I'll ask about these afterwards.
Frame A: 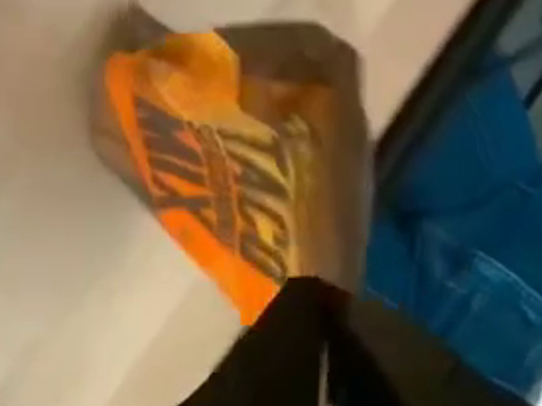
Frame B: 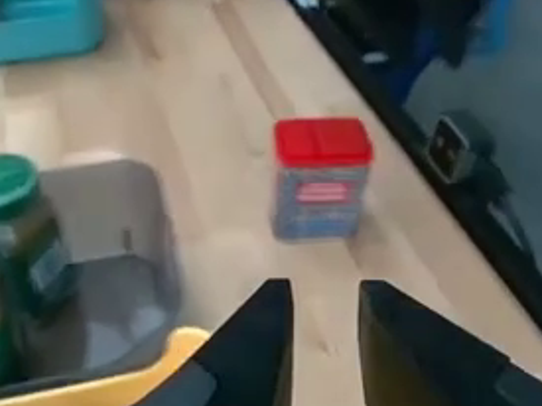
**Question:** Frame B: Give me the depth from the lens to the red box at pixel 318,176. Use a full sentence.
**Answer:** The red box at pixel 318,176 lies at roughly 439 mm from the camera.

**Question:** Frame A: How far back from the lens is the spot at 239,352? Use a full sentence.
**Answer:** As far as I can tell, the spot at 239,352 is 75 mm from the camera.

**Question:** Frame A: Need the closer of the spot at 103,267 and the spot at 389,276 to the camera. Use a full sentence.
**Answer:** Of the spot at 103,267 and the spot at 389,276, the camera is closer to the spot at 103,267.

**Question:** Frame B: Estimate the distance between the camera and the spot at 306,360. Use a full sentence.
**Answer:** From where the picture was taken, the spot at 306,360 is about 409 mm away.

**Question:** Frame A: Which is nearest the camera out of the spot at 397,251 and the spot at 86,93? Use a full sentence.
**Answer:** Checking the spot at 397,251 against the spot at 86,93, the one with less depth is the spot at 86,93.

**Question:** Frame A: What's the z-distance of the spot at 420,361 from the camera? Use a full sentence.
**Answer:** Seen from the camera, the spot at 420,361 lies at a depth of 73 mm.

